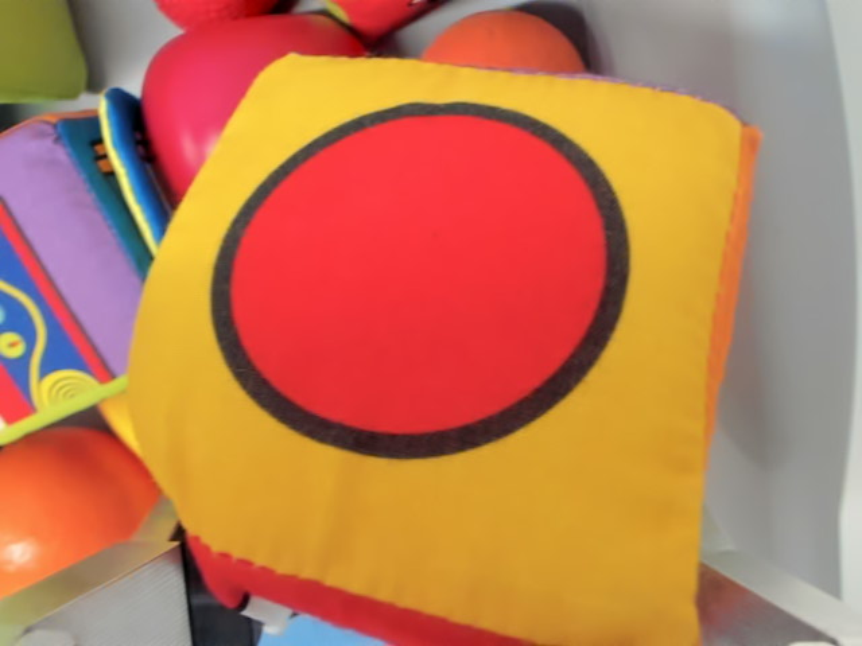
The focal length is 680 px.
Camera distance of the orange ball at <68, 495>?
It's 24.6 centimetres away.

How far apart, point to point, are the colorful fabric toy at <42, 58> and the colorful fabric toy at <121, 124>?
My estimate is 5.6 centimetres.

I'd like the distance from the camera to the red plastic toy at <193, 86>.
Its depth is about 18.9 centimetres.

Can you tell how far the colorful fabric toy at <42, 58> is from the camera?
The depth is 22.2 centimetres.

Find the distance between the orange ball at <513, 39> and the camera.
Its depth is about 20.2 centimetres.

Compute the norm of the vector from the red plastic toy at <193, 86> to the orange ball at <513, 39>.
Looks like 9.2 centimetres.

